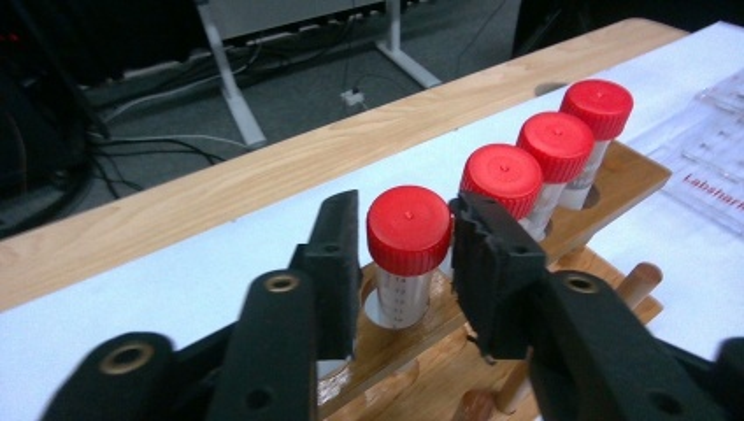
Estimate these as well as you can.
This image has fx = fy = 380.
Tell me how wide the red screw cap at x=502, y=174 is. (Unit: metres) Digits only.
0.017

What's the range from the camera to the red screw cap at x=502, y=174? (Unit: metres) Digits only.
0.089

